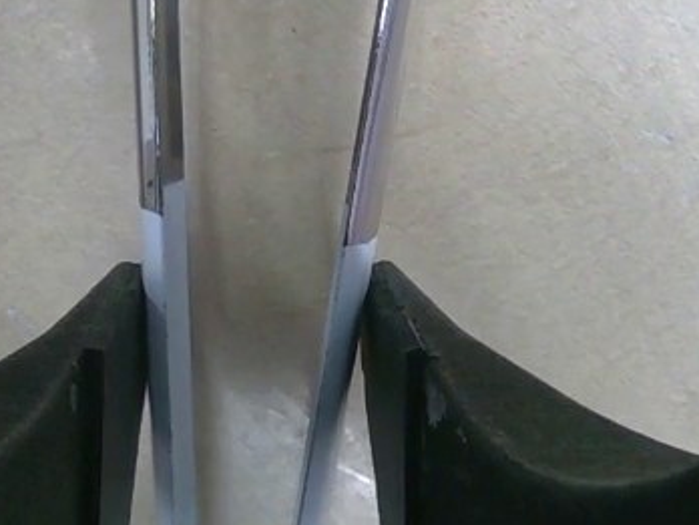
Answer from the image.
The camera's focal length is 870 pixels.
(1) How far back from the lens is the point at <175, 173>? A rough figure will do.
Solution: Approximately 15 cm.
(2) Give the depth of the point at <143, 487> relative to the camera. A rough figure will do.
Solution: Approximately 17 cm.
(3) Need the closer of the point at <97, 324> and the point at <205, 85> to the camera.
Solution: The point at <97, 324>.
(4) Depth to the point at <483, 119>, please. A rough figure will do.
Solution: Approximately 15 cm.
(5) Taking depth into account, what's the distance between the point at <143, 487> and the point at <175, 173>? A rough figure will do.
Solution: Approximately 6 cm.
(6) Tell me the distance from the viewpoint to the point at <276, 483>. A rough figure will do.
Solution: Approximately 17 cm.
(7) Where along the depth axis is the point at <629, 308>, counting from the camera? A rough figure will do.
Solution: Approximately 15 cm.
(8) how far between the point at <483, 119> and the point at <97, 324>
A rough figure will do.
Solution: Approximately 7 cm.
